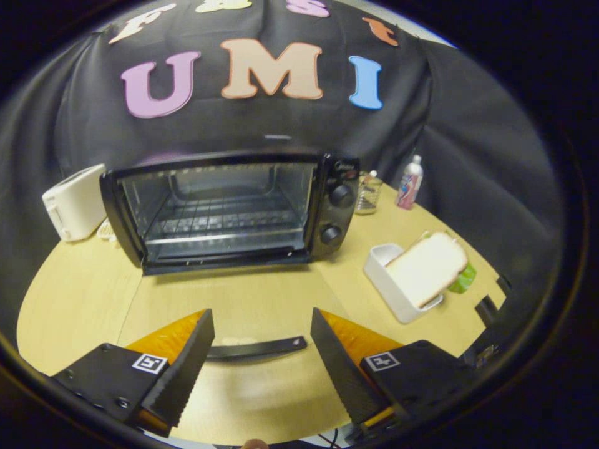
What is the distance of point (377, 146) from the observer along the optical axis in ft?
2.690

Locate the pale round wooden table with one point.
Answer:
(75,293)

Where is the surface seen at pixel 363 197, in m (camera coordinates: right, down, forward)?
(0.175, -0.082, 0.534)

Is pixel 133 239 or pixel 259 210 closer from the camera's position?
pixel 133 239

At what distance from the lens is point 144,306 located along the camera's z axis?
218mm

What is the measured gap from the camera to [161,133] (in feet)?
1.690

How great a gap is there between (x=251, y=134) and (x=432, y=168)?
3.071 ft

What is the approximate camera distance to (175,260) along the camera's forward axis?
10.47 inches

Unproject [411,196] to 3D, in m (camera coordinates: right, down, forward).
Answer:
(0.377, -0.109, 0.604)

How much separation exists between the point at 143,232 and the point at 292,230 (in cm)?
24.1

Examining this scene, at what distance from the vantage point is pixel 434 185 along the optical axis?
91.8 cm

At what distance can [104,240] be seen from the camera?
0.313m

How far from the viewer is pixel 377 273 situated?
31.0cm

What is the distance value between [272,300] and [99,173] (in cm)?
57.4

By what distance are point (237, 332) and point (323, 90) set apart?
839 millimetres

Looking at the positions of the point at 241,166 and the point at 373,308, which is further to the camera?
the point at 373,308

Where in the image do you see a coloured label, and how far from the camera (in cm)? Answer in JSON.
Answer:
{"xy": [410, 182], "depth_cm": 58.9}

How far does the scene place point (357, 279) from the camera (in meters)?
0.332

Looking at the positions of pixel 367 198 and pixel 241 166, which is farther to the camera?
pixel 367 198
